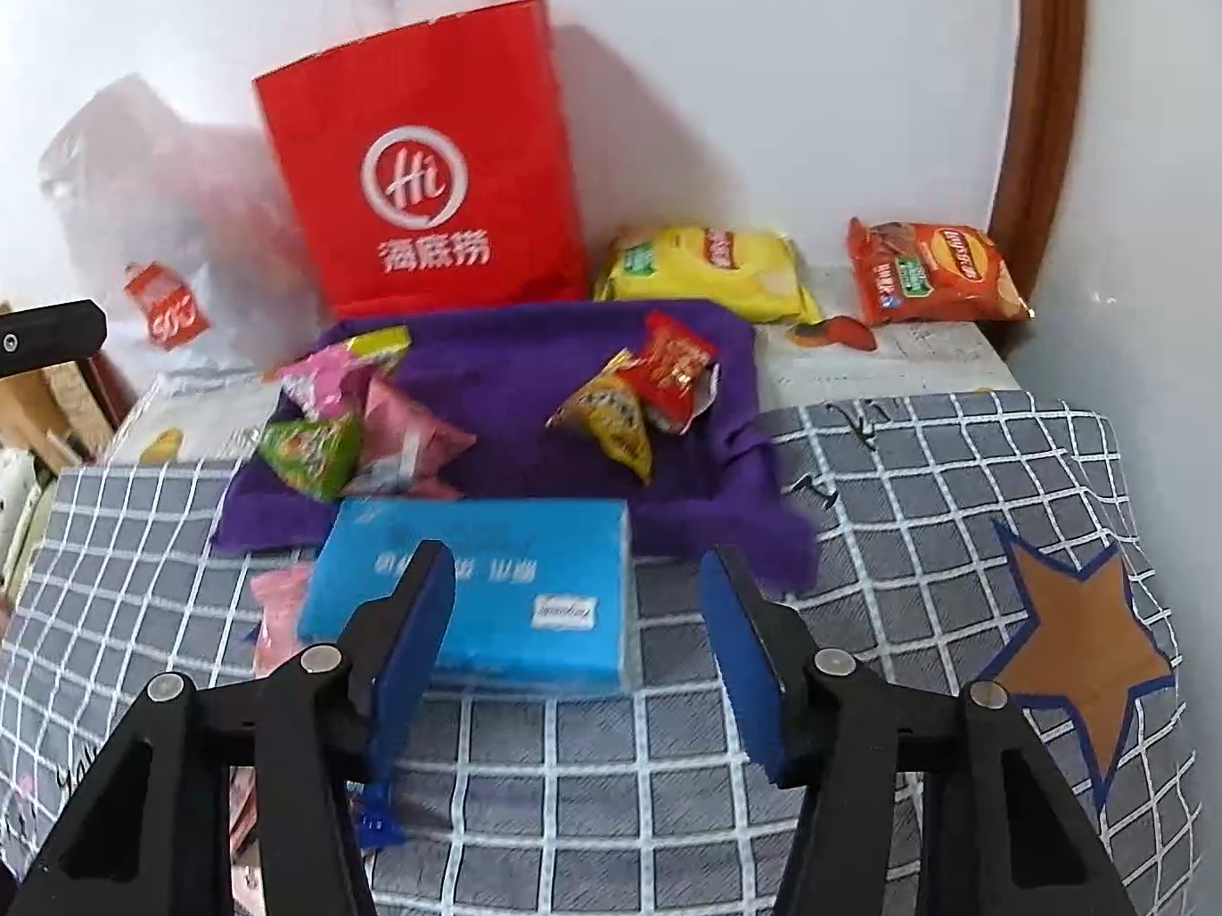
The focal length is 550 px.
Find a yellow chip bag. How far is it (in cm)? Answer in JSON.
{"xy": [741, 272], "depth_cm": 44.0}
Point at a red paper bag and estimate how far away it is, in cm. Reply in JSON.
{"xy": [423, 151], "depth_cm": 35.5}
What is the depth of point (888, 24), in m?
0.337
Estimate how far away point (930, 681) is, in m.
0.211
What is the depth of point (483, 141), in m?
0.347
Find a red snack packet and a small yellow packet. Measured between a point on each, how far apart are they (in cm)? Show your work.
Red snack packet: at (671, 380), depth ≈ 34.2 cm
Small yellow packet: at (607, 408), depth ≈ 31.3 cm
Offset in the image plane ≈ 4.6 cm
Depth offset = 34.2 - 31.3 = 2.9 cm
Total distance = √(offset in the image plane² + depth offset²) = √(4.6² + 2.9²) = 5.4 cm
